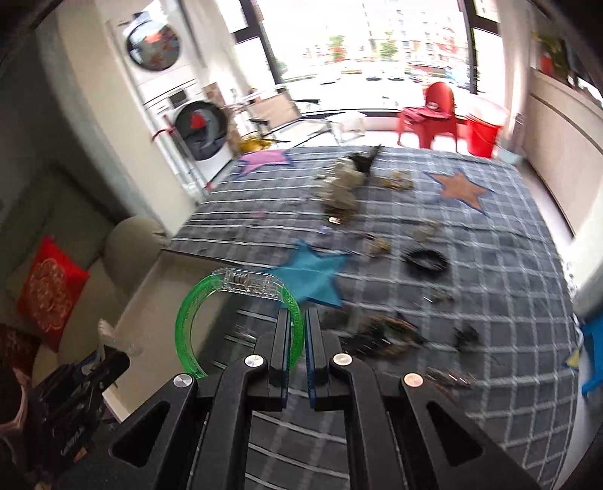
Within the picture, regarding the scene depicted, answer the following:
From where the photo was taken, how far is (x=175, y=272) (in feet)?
1.235

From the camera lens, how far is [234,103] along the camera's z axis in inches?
61.79

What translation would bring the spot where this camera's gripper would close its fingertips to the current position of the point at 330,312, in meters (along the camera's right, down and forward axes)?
(0.041, 0.029, 0.138)

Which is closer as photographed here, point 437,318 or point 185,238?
point 437,318

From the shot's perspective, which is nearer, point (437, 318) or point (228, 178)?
point (437, 318)

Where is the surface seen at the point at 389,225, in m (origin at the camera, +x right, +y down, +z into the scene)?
(0.144, -0.049, 0.329)

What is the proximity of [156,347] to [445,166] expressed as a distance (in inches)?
24.96

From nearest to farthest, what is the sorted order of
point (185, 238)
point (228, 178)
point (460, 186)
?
point (460, 186)
point (185, 238)
point (228, 178)

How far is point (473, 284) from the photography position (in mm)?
232

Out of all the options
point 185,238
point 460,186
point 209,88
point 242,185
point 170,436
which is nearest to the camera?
point 170,436

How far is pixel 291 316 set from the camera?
4.57 inches

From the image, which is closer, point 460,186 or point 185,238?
point 460,186

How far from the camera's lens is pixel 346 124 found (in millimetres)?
1555

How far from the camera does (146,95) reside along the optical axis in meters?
1.011

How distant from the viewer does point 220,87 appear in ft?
5.250

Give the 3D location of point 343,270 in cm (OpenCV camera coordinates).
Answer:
(6.4, 1.7, 30.0)

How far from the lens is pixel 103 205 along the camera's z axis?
0.816 m

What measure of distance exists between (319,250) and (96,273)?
34.61 inches

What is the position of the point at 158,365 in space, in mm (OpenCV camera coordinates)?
(-199, 157, 268)

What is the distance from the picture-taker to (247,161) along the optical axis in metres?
0.607

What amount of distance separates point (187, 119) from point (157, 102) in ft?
0.933

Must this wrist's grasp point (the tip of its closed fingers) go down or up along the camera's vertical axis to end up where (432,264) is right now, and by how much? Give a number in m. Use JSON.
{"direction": "up", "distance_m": 0.028}

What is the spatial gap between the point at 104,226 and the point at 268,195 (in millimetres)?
966

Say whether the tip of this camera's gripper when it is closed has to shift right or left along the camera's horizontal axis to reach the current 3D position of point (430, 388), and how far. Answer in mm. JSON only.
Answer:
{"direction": "right", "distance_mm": 42}

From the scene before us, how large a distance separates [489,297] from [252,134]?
2205mm

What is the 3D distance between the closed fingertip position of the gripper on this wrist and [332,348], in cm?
4.4

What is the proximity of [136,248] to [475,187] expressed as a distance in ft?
2.896
